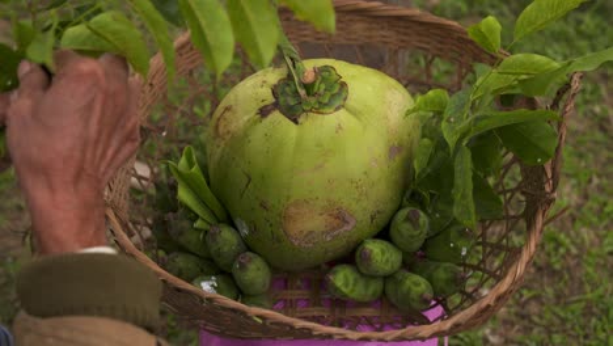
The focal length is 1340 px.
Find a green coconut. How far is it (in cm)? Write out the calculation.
Position in the image: (311, 159)
Edges: (232, 216), (408, 93)
Size in the image = sqrt((408 - 232)**2 + (216 - 93)**2) = 215 px
Physical size ~ 19.8 cm
Distance = focal length * physical size / size in the image = 1340 * 19.8 / 215 = 123.4 cm
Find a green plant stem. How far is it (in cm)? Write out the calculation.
Position in the image: (292, 63)
Edges: (282, 30), (305, 97)
Size in the image = sqrt((305 - 282)**2 + (97 - 30)**2) = 71 px
Physical size ~ 6.5 cm
Distance = focal length * physical size / size in the image = 1340 * 6.5 / 71 = 122.7 cm
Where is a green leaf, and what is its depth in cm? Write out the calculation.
Position in the image: (507, 119)
Edges: (460, 134), (557, 113)
Size in the image = sqrt((557 - 460)**2 + (134 - 113)**2) = 99 px
Physical size ~ 8.7 cm
Distance = focal length * physical size / size in the image = 1340 * 8.7 / 99 = 117.8 cm
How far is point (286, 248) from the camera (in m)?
1.252
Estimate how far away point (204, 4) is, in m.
0.926
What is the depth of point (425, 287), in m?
1.225
